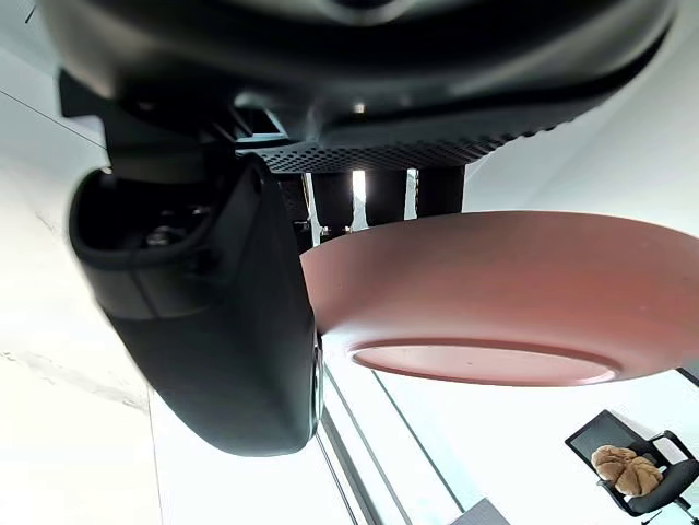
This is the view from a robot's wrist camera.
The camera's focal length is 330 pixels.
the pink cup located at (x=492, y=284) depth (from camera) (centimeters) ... 8.0
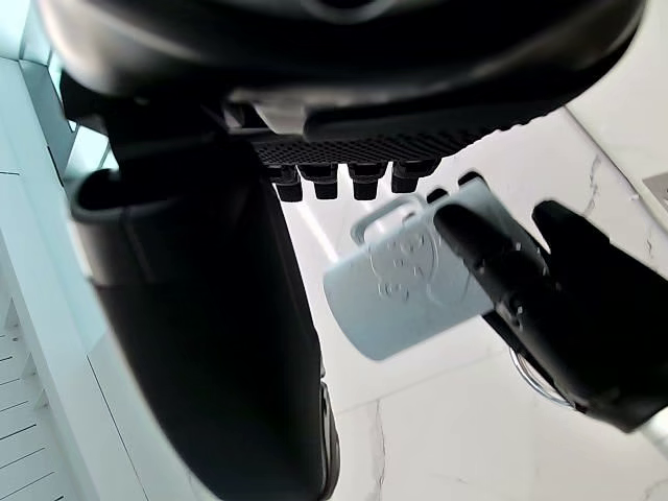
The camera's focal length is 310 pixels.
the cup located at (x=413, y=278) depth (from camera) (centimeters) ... 17.4
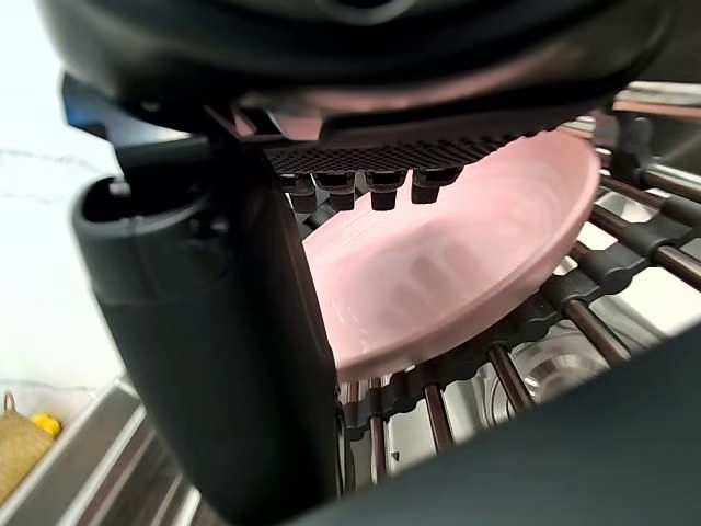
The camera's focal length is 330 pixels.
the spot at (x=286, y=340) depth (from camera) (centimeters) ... 6.0
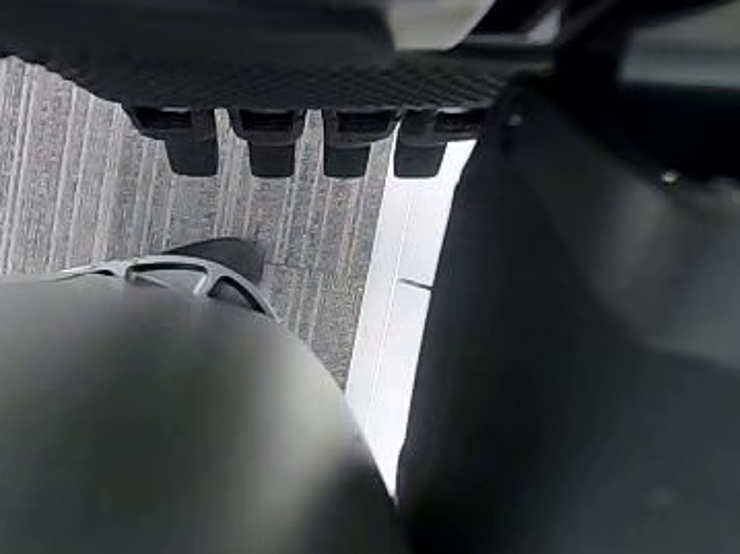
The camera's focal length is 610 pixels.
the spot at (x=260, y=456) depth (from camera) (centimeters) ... 7.4
